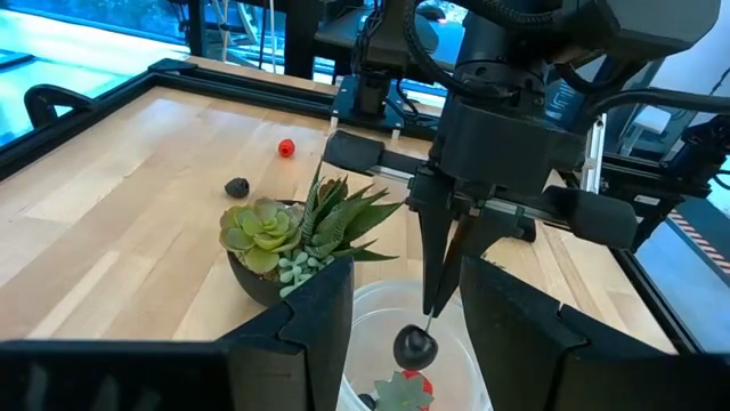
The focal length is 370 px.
<question>How far would the fingers have to move in a straight line to touch the green plant at 299,228?</question>
<answer>0.195 meters</answer>
<question>Align with the dark berry at 237,186: left or right?</question>
<answer>Left</answer>
<question>How far ahead, along the approach direction, is the dark berry at 237,186 from the gripper fingers?</question>
<answer>0.320 meters</answer>
